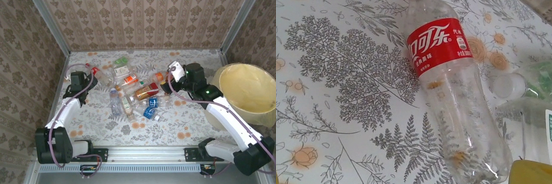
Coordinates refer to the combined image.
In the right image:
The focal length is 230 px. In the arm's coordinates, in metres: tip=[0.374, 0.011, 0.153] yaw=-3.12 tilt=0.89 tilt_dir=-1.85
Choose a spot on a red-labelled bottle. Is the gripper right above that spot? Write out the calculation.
Red-labelled bottle: at (446, 98)
Where the gripper would land: (339, 177)
Gap right in the image: about 0.091 m
Gap up in the image: about 0.071 m
Image right, in the arm's axes = (cos(yaw), sin(yaw)) = (cos(-3.12), sin(-3.12)) = (-1.000, -0.022)
Image up, in the arm's axes = (-sin(yaw), cos(yaw)) = (0.022, -1.000)
Move = gap right * image right + gap up * image up = 0.091 * (-1.000, -0.022) + 0.071 * (0.022, -1.000) = (-0.089, -0.073) m
New position = tip + move = (0.374, 0.011) + (-0.089, -0.073) = (0.285, -0.062) m
Length of the move = sqrt((-0.089)^2 + (-0.073)^2) = 0.115 m
Lined up (within 0.02 m)? 0.115 >= 0.02, so no
